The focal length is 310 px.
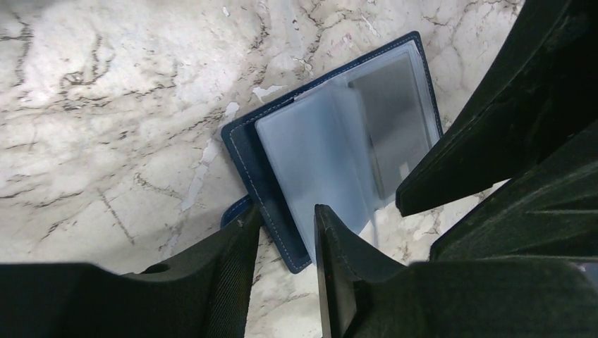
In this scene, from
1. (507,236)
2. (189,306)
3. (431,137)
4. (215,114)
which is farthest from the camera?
(431,137)

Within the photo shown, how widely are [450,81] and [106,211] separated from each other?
25.5cm

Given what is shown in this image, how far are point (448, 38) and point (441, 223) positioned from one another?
0.154 meters

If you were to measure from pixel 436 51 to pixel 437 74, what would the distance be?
0.017m

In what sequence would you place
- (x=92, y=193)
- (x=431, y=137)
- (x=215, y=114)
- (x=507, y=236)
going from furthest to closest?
(x=431, y=137)
(x=215, y=114)
(x=92, y=193)
(x=507, y=236)

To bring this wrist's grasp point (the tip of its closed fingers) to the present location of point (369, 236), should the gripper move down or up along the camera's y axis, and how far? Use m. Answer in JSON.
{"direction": "down", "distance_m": 0.030}

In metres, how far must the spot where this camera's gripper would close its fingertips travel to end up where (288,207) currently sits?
0.035

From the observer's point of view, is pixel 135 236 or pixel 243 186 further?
pixel 243 186

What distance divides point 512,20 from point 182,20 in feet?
0.949

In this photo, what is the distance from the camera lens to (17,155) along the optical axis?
125 mm

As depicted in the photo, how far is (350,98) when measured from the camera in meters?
0.195

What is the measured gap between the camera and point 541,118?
13.0 cm

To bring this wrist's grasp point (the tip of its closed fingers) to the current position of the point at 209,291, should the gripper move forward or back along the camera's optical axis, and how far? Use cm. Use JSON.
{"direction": "back", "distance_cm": 8.1}

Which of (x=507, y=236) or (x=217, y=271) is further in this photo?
(x=507, y=236)

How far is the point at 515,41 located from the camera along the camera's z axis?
0.123m

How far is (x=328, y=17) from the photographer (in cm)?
18.5

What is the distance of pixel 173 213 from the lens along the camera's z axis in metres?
0.158

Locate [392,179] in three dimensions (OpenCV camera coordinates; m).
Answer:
(0.065, 0.005, 0.221)

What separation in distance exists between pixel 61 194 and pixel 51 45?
6.3 cm

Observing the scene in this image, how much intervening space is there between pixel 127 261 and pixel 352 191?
135mm

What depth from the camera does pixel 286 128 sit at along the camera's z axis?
17.2 centimetres

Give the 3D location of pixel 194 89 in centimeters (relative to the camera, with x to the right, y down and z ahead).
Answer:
(-5.4, -4.3, 15.4)

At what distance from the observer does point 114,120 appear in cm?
14.0

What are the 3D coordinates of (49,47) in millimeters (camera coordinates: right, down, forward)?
(-104, -52, 125)

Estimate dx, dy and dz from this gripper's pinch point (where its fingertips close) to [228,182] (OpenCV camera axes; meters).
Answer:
(-0.034, -0.013, 0.021)

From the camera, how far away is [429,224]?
26.2 cm

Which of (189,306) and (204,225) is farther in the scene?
(204,225)
